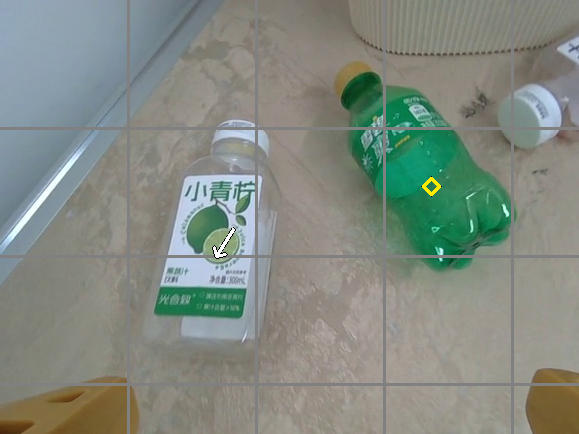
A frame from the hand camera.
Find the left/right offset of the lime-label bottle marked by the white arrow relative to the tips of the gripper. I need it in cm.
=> 6.5cm left.
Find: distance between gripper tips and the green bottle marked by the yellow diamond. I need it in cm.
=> Approximately 15.9cm.
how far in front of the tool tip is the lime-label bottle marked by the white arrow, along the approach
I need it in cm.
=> Approximately 13.7cm.
